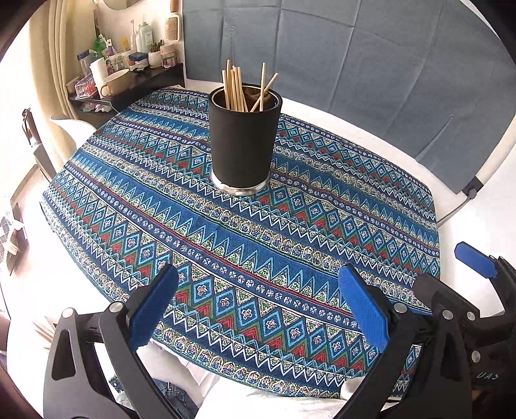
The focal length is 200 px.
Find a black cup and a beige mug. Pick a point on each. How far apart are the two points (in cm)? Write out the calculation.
Black cup: pixel (242, 139), depth: about 26.4 cm
Beige mug: pixel (115, 83), depth: about 41.4 cm
Offset across the image: about 52.8 cm
Depth offset = 41.4 - 26.4 = 15.0 cm
Straight-line distance = sqrt(offset across the image^2 + depth offset^2) = sqrt(52.8^2 + 15.0^2) = 54.9 cm
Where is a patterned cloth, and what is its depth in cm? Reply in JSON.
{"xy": [258, 312], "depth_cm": 25.6}
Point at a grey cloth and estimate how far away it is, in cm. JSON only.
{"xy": [398, 85], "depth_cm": 36.3}
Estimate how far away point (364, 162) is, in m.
0.460
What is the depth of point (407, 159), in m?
0.510
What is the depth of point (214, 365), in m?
0.205
